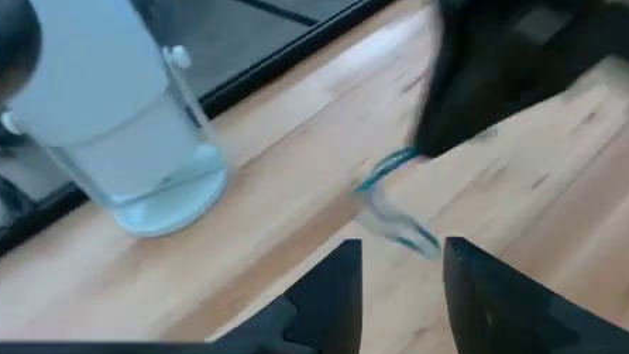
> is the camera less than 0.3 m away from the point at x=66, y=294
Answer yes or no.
No.
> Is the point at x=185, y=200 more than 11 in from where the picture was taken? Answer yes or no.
Yes.
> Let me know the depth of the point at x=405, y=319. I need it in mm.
263
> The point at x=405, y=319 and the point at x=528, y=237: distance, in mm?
93
